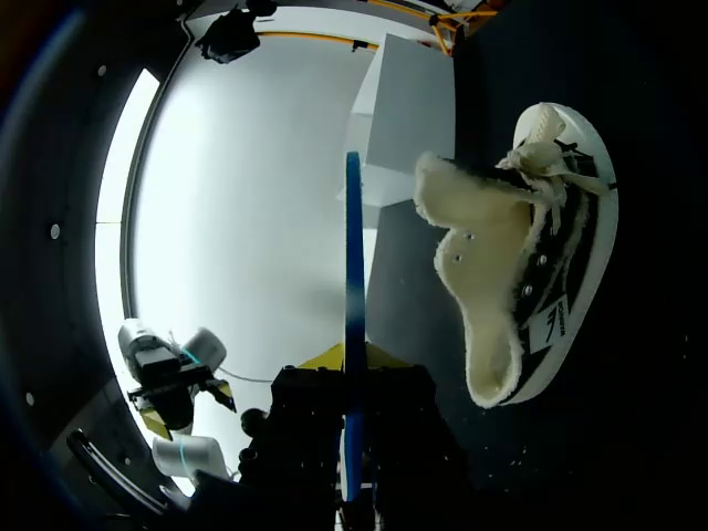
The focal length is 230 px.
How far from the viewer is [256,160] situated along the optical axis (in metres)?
1.33

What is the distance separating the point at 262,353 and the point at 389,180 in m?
1.56

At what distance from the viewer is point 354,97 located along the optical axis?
1.34 metres

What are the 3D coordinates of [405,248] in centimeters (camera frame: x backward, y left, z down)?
(-48.6, -10.5, -3.0)

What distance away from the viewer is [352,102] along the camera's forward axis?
1.35 meters

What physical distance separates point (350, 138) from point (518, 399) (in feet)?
2.39

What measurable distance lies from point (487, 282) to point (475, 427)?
7.26 inches

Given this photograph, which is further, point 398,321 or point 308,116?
point 308,116

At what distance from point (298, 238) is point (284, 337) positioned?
69.5 centimetres

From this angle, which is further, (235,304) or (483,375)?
(235,304)

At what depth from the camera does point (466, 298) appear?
0.538 ft

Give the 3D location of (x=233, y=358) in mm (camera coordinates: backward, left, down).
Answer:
(-1465, 903, 716)

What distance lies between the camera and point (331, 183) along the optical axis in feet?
4.71

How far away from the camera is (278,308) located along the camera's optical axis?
1494mm

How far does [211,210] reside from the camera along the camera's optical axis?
4.342 feet

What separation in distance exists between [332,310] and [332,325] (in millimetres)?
116

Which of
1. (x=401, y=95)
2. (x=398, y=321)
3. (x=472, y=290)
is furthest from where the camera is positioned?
(x=398, y=321)

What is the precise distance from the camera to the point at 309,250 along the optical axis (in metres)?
1.48

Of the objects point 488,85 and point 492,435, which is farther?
point 488,85

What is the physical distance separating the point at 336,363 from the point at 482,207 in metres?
0.13

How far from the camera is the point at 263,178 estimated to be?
53.32 inches

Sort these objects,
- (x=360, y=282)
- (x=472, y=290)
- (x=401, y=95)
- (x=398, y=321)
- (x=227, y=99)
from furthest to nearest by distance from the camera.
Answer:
(x=227, y=99) > (x=398, y=321) > (x=401, y=95) > (x=472, y=290) > (x=360, y=282)

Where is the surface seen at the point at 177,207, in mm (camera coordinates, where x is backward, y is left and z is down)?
(-1265, 1252, -388)
